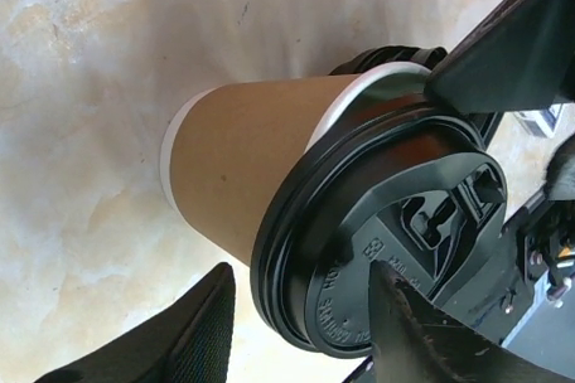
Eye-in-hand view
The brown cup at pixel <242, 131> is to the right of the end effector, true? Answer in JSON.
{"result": false}
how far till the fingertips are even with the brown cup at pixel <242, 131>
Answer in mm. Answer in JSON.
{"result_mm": 49}
